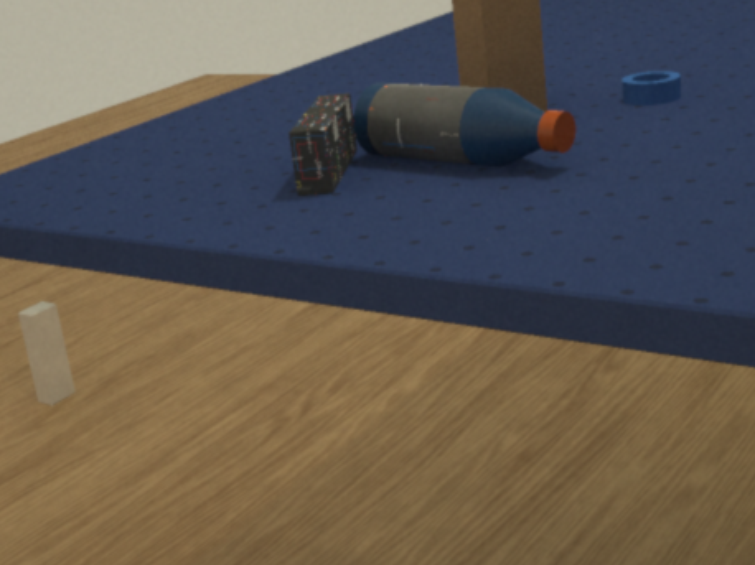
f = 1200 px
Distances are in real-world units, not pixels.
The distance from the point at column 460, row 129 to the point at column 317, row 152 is 4.3 in.
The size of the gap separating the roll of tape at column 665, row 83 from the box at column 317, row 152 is 9.5 in.
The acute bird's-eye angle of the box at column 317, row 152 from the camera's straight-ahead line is 10°.
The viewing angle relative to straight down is 70°.
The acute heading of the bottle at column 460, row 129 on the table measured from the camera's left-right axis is 41°.
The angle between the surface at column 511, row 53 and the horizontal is 90°.
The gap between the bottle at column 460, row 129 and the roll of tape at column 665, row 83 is 6.4 in.
